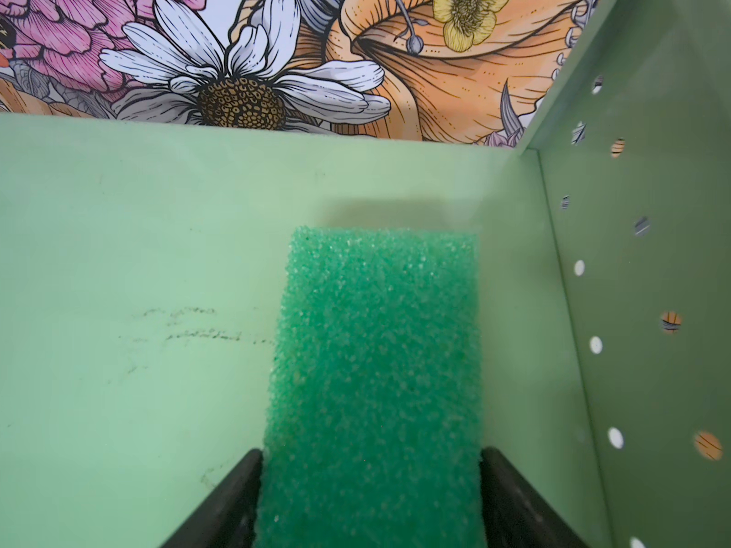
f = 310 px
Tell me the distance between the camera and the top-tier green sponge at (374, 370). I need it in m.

0.090m

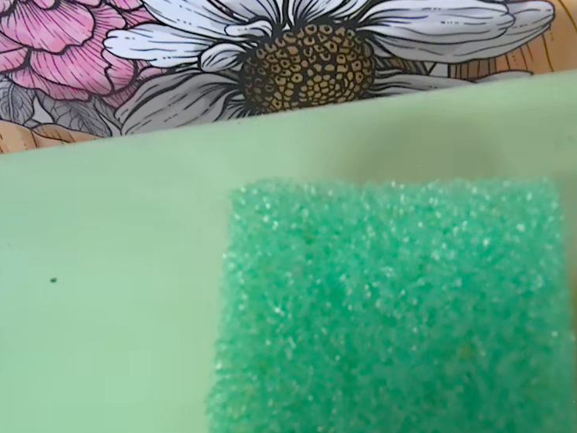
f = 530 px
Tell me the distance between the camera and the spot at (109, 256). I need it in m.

0.170m

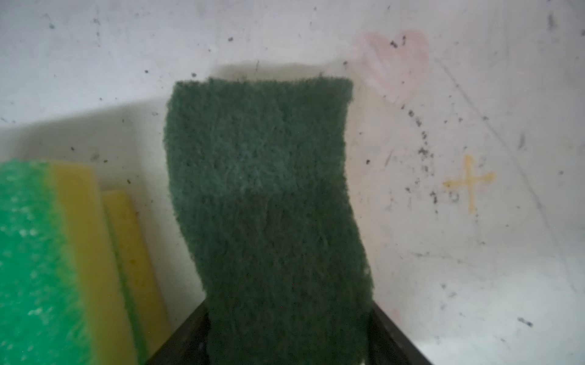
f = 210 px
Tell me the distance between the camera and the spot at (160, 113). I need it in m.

0.096m

